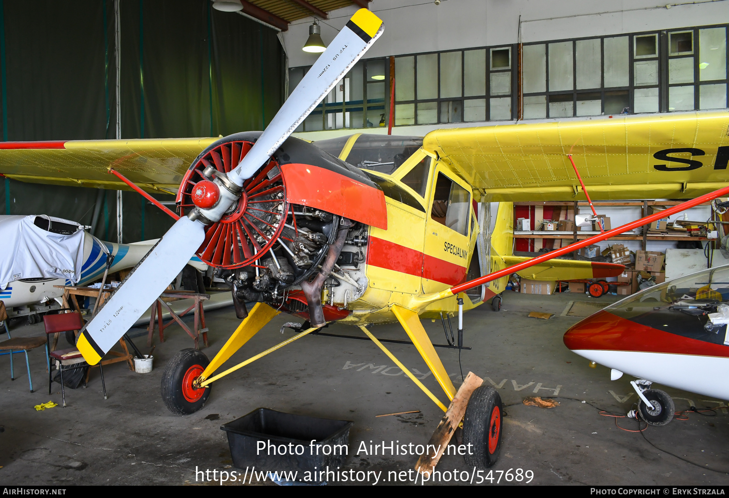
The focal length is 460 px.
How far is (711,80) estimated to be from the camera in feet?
36.7

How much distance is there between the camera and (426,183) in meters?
4.07

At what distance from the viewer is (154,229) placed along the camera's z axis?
10844mm

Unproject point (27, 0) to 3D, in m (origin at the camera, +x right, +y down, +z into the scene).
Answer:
(-6.08, -4.48, 8.23)

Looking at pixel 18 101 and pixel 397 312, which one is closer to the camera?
pixel 397 312

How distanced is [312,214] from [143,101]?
31.7 ft

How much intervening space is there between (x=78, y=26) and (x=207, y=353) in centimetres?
771

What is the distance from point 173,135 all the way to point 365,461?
10.6 metres

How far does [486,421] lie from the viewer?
2.92 m

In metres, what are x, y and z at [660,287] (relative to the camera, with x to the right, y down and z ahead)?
(2.53, 0.33, 3.91)

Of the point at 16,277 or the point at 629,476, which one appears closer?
the point at 629,476

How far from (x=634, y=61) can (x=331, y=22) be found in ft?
30.0

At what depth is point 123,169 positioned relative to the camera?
5676mm

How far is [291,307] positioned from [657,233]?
10297mm

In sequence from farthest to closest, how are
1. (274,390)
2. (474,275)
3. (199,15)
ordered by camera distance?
(199,15), (474,275), (274,390)

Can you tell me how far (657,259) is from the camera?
410 inches

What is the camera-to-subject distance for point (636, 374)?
3490 mm

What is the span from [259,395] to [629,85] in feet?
39.9

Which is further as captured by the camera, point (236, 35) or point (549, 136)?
point (236, 35)

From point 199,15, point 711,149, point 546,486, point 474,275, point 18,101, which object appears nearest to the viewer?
point 546,486

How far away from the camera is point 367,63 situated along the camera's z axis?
14.5 m

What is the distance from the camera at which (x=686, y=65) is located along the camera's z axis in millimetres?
11406

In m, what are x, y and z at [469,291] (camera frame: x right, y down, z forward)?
(1.55, 0.62, 6.74)
